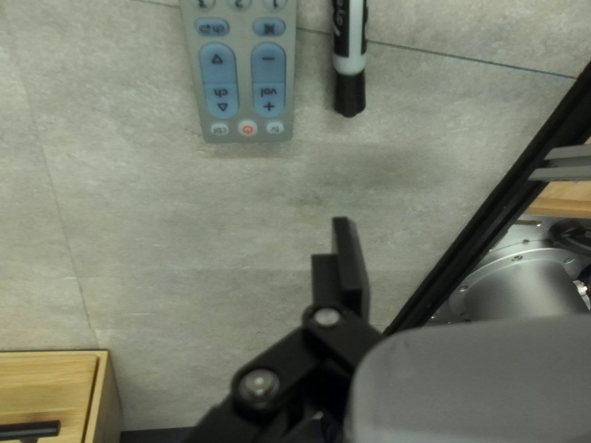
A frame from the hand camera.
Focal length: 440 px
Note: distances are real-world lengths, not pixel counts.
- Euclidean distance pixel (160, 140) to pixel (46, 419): 0.295 m
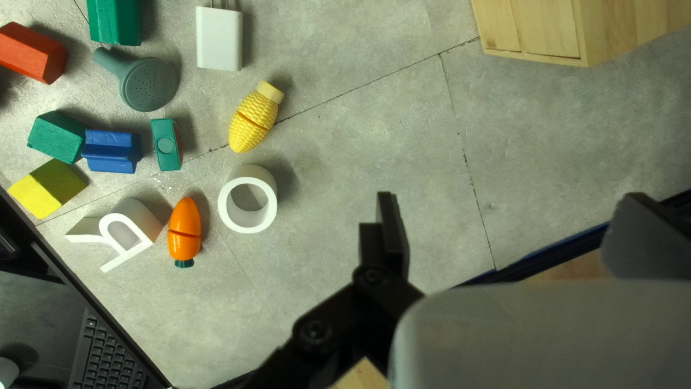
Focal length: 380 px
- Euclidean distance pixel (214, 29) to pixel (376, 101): 0.175 m
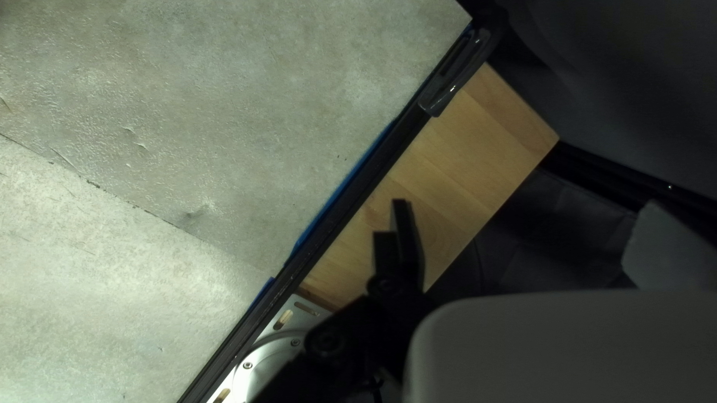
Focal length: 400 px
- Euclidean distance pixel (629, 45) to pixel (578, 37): 0.035 m
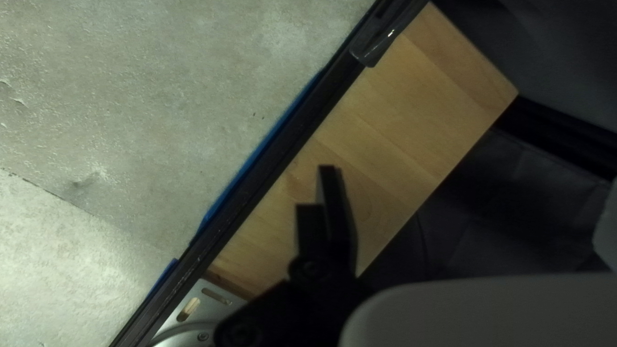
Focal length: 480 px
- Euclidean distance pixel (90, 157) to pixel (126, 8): 0.113 m
